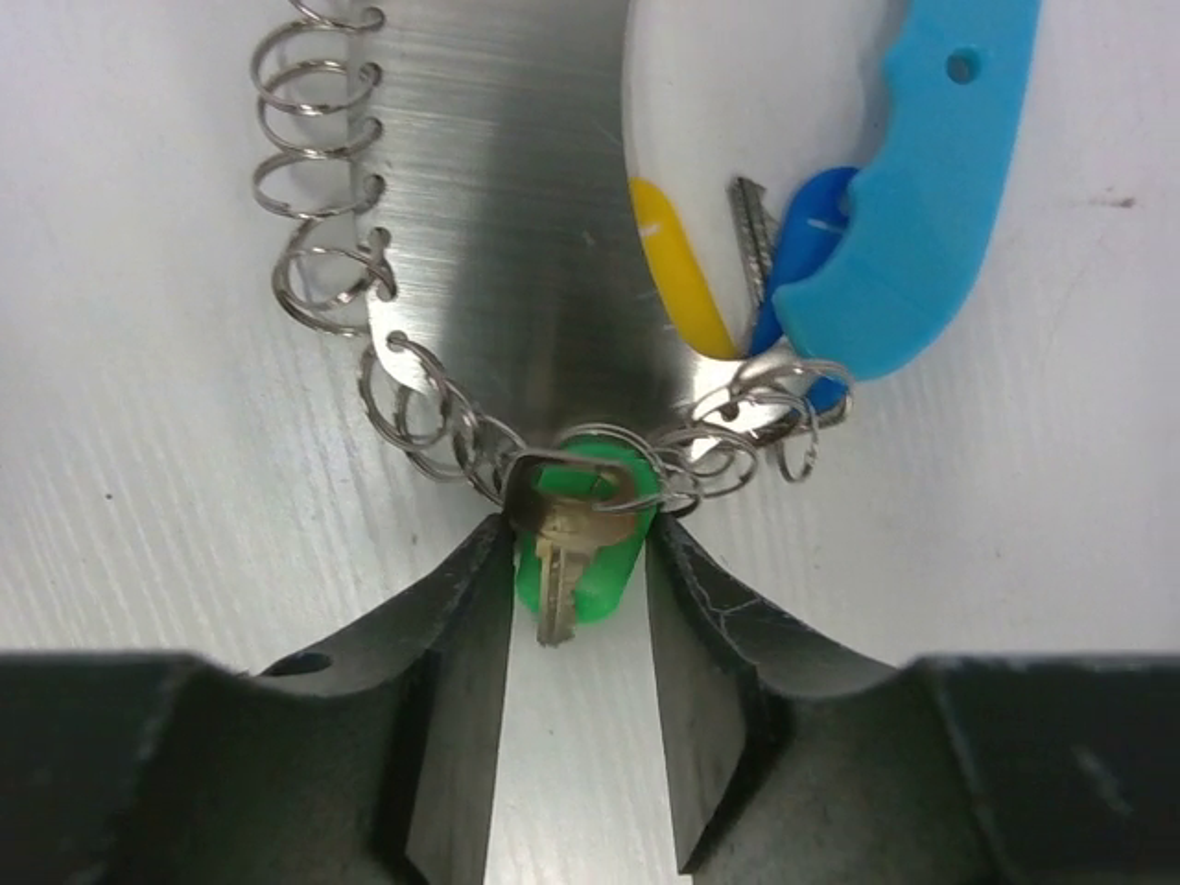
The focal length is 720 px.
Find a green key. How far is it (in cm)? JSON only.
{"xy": [611, 576], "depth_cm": 14.0}
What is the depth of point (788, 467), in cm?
14.9
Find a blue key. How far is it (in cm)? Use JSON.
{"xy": [812, 212], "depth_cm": 13.8}
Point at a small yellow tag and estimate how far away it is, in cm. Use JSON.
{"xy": [679, 277], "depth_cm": 14.1}
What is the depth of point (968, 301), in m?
0.143
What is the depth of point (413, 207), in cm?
13.9
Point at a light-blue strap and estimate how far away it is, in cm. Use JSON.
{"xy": [922, 203], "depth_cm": 13.3}
